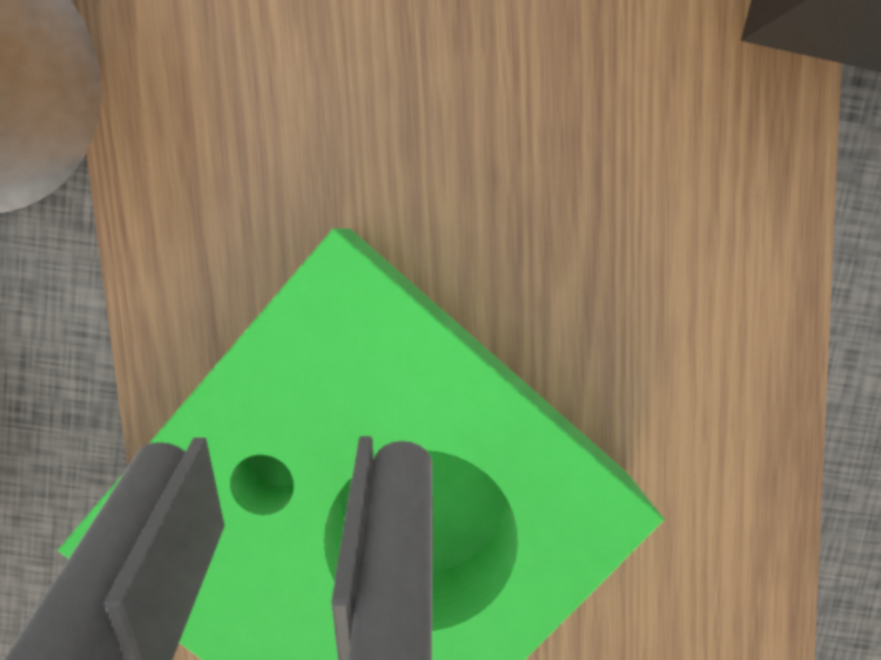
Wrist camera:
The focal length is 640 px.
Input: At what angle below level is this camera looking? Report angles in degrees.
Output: 81 deg
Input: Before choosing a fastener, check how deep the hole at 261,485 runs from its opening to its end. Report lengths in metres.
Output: 0.02 m
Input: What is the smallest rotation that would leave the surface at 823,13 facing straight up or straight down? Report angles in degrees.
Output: 90 deg
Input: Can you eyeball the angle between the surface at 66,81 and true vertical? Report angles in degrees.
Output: 4 deg
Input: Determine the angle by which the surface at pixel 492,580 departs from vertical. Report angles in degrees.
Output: 0 deg
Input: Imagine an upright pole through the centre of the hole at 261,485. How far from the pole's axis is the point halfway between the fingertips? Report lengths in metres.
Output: 0.03 m
